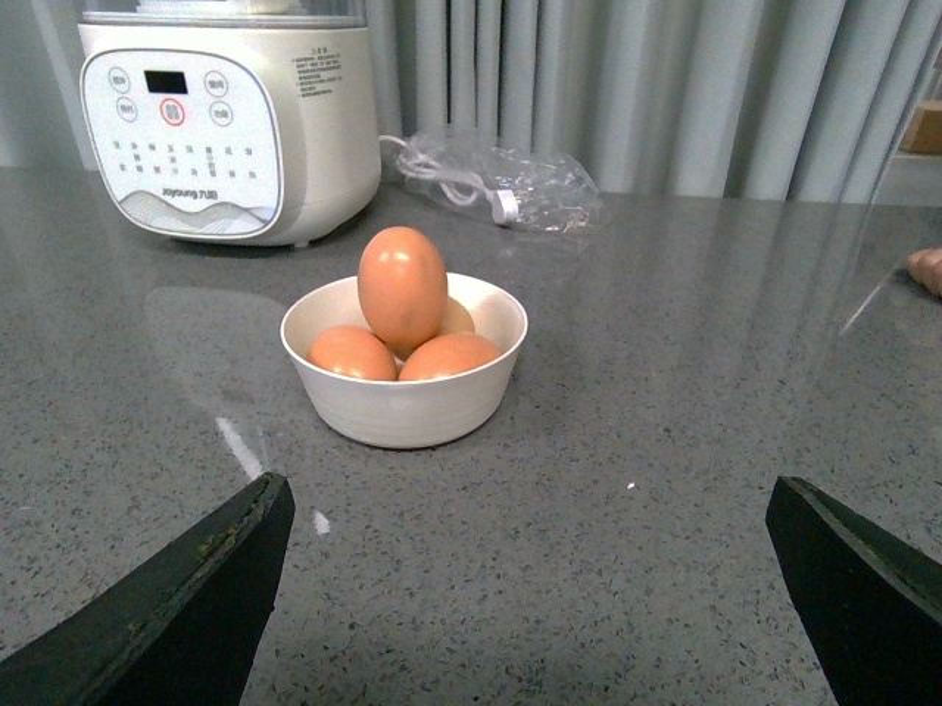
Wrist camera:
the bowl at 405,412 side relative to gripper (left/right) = left
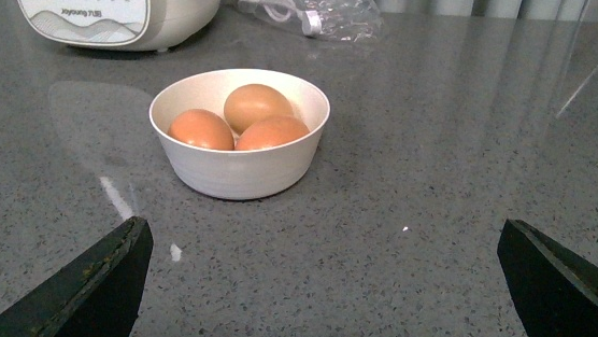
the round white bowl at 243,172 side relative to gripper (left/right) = left
